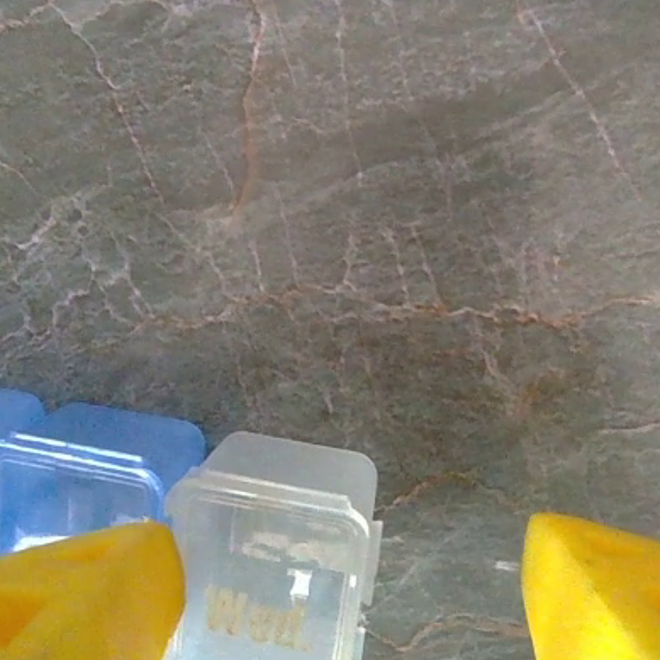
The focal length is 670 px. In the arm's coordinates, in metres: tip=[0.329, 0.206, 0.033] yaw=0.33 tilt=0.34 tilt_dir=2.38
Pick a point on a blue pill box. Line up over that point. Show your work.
Blue pill box: pixel (92, 467)
Where the gripper would land: (345, 545)
Error right in the picture: about -0.035 m
Error up in the picture: about 0.012 m
Picture right, in the arm's axes = (cos(yaw), sin(yaw)) = (cos(0.33), sin(0.33)) = (0.946, 0.324)
Picture up, in the arm's axes = (-sin(yaw), cos(yaw)) = (-0.324, 0.946)
Move = error right * picture right + error up * picture up = -0.035 * (0.946, 0.324) + 0.012 * (-0.324, 0.946) = (-0.037, 0.000) m
Target = tip + move = (0.329, 0.206) + (-0.037, 0.000) = (0.292, 0.206) m
Distance to move = sqrt((-0.037)^2 + 0.000^2) = 0.037 m
Lined up before moving (within 0.02 m)? 0.037 >= 0.02, so no
